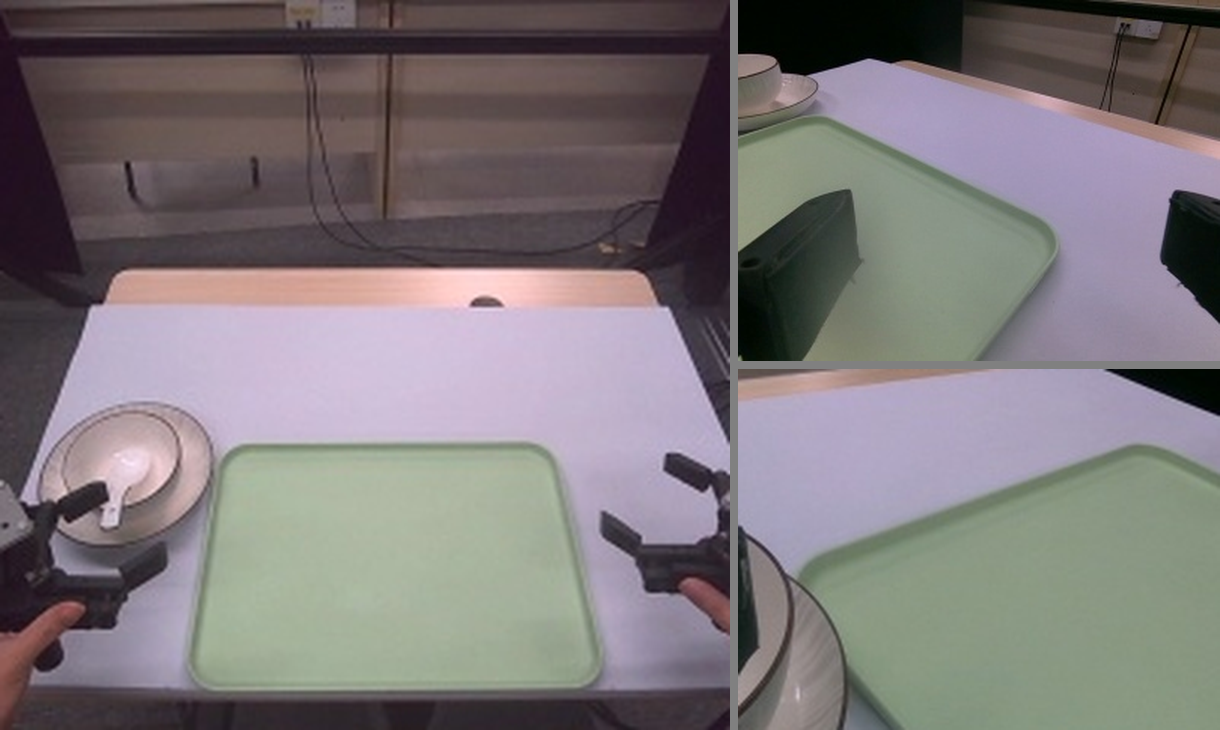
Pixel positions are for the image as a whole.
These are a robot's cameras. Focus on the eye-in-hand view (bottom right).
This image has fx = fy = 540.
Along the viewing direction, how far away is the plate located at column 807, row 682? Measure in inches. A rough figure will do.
Somewhere near 8in.

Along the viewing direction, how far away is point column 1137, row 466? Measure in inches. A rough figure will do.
Somewhere near 19in.

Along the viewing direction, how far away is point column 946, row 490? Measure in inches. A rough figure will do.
Somewhere near 15in.

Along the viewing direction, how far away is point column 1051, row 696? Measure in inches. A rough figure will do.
Somewhere near 10in.

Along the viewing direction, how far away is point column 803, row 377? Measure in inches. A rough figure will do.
Somewhere near 23in.

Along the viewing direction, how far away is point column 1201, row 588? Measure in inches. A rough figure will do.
Somewhere near 14in.

